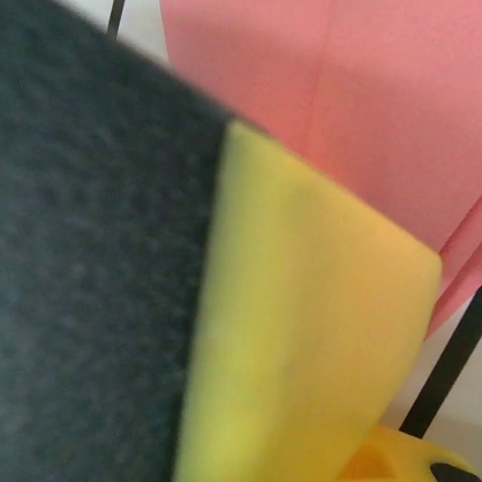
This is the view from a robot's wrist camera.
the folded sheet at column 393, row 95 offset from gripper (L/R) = right 1.8 centimeters
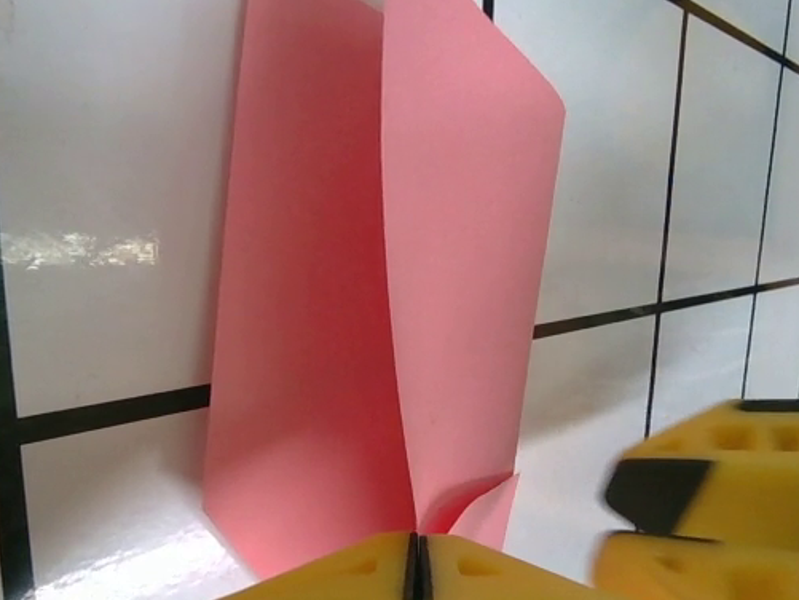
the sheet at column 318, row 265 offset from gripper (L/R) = left 1.9 centimeters
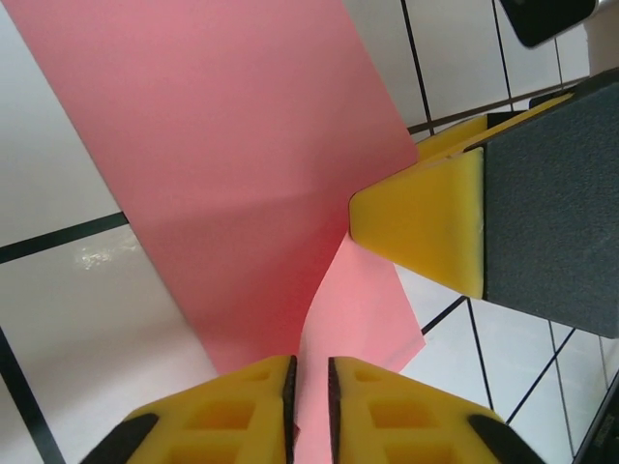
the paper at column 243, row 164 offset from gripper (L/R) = left 2.5 centimeters
